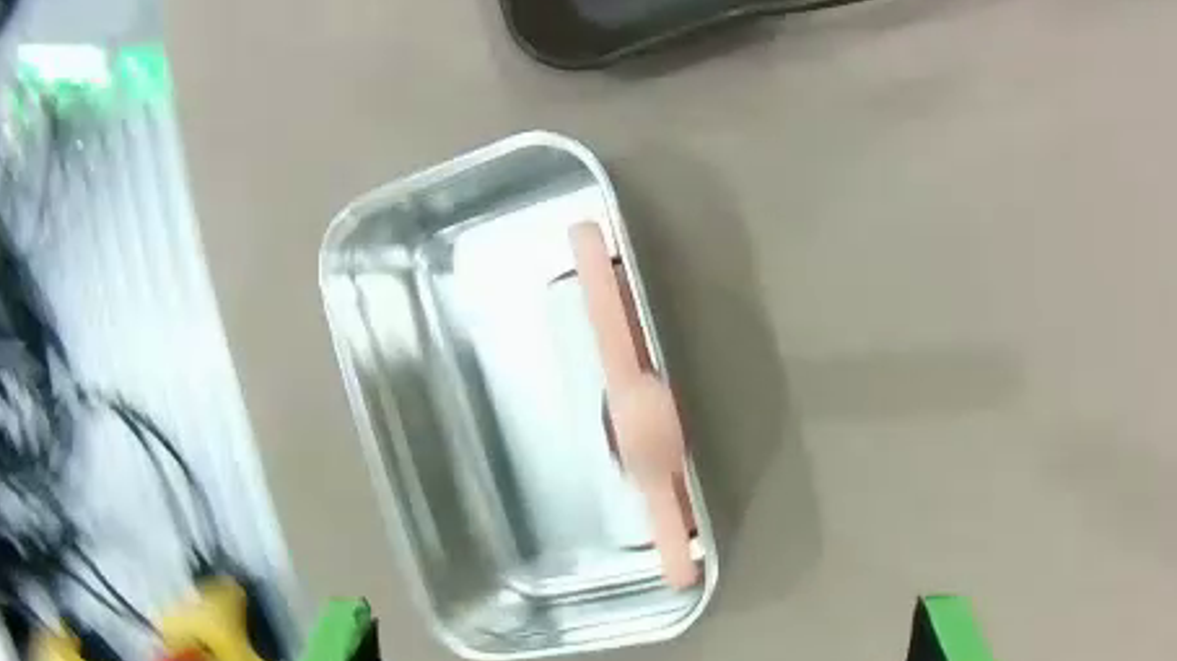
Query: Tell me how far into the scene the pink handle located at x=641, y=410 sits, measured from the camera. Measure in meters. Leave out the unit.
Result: 0.315
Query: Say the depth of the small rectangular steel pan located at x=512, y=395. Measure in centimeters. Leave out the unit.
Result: 40.0
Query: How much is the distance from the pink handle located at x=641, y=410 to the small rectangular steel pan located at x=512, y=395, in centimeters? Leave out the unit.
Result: 10.2
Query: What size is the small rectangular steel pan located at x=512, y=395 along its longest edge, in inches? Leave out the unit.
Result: 7.4
